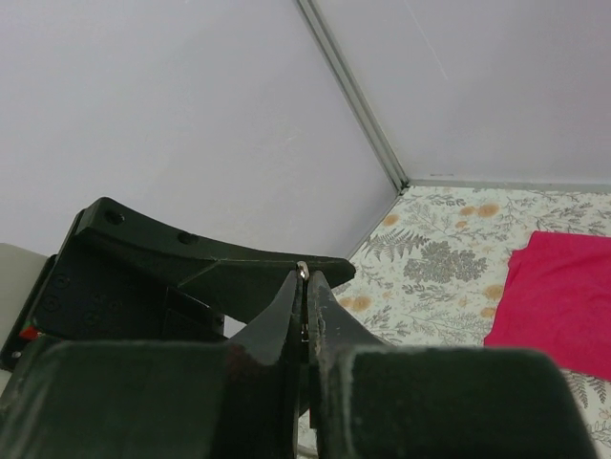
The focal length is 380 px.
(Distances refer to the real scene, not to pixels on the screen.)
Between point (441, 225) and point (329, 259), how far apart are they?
0.635 m

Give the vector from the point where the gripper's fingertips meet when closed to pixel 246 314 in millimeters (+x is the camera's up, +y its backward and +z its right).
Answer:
(-24, -48, -32)

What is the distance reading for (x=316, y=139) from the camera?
83.0 cm

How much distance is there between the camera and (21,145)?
543mm

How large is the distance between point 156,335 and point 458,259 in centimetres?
60.3

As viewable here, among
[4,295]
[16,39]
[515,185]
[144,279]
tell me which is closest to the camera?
[4,295]

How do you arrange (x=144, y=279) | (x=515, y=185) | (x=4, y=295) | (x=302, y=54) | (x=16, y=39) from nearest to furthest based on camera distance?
(x=4, y=295)
(x=144, y=279)
(x=16, y=39)
(x=515, y=185)
(x=302, y=54)

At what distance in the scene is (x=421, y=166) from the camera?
2.964 feet

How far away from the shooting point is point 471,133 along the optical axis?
2.419 feet

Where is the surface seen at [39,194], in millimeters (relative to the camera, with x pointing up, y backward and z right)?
(60, -563, -410)

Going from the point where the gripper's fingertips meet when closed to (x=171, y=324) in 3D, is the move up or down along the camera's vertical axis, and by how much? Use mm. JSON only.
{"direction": "down", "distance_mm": 24}

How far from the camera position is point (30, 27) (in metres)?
0.530

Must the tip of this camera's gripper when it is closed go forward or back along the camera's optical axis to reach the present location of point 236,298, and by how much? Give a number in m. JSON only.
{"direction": "forward", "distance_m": 0.038}

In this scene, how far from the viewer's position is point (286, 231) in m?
0.822

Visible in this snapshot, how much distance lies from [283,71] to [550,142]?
516mm

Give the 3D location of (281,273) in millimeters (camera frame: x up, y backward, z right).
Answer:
(-19, -175, -13)

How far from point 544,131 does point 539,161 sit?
6.6 centimetres

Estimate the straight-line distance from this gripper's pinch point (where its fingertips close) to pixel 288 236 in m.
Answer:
0.679

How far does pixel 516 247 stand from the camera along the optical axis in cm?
61.6

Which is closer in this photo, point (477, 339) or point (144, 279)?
point (144, 279)

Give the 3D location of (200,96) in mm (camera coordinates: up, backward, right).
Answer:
(250, -677, -198)

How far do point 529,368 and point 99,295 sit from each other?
16.1 centimetres

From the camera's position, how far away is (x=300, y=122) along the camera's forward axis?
801 mm

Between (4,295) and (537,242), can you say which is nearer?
(4,295)

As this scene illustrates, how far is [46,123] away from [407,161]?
736 millimetres

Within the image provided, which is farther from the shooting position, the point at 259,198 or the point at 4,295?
the point at 259,198

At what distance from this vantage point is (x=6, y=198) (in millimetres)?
542
